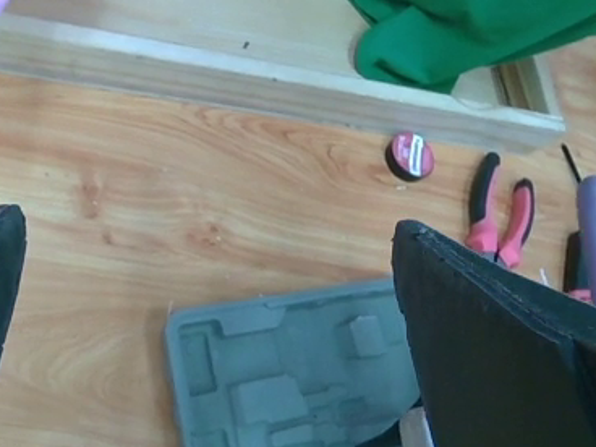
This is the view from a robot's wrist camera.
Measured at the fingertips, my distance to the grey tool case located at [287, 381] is 0.297 m.
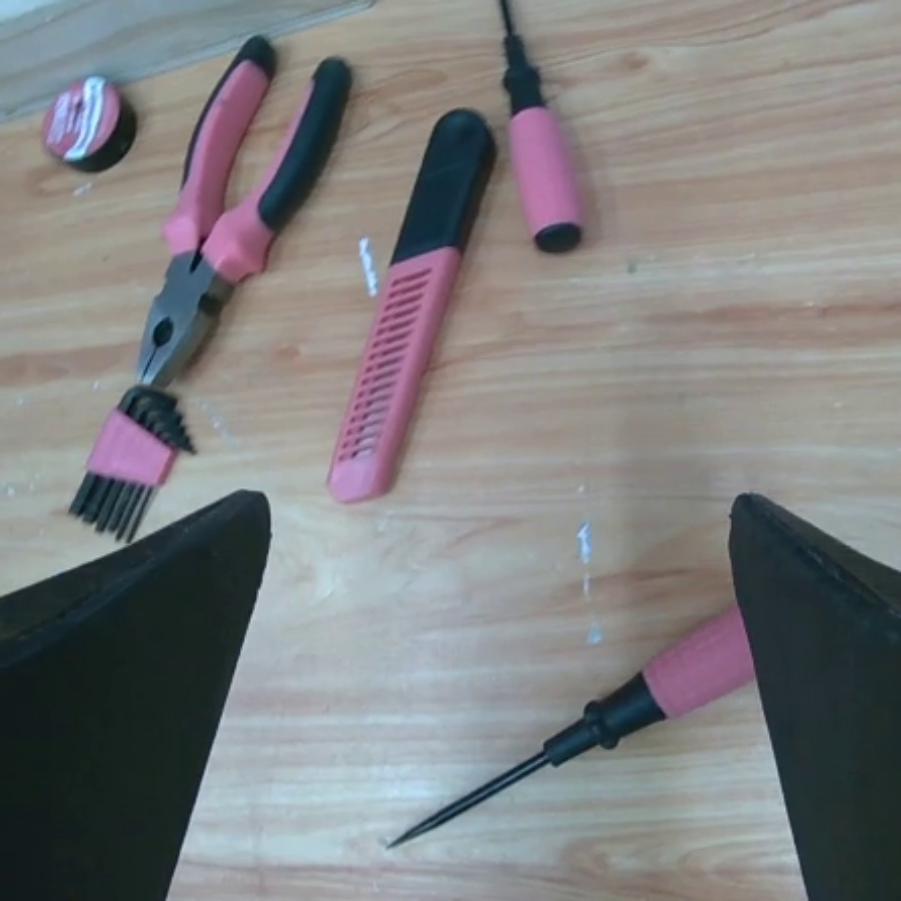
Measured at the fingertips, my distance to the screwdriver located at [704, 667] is 0.129 m.
